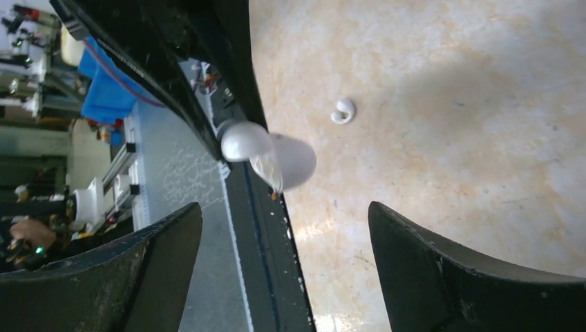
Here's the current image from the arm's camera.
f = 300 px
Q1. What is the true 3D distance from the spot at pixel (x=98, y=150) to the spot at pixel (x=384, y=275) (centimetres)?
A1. Approximately 454.2 centimetres.

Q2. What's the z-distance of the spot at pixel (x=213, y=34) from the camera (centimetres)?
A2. 13.3 centimetres.

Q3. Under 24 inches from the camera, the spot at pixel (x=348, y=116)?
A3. Yes.

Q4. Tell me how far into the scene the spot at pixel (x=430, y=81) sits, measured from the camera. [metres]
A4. Roughly 0.264 metres from the viewpoint.

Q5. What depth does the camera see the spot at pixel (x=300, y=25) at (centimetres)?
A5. Looks like 38.1 centimetres.

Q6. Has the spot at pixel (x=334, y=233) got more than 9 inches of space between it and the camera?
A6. Yes.

